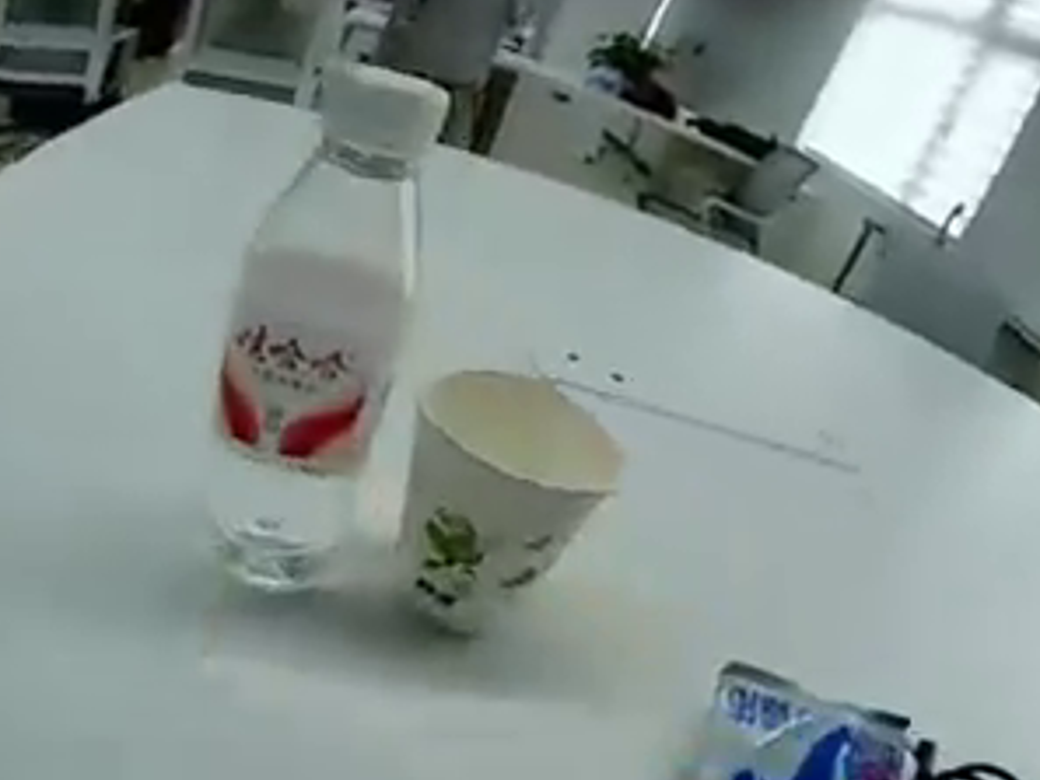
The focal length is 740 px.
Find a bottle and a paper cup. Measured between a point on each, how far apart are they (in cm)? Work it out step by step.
Bottle: pixel (320, 316), depth ≈ 18.8 cm
Paper cup: pixel (484, 491), depth ≈ 22.9 cm
Difference across the image ≈ 6.3 cm
Depth difference = 22.9 − 18.8 = 4.1 cm
Total distance = √(difference across the image² + depth difference²) = √(6.3² + 4.1²) = 7.5 cm
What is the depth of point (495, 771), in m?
0.234
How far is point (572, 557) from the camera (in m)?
0.338
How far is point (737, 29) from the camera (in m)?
4.956
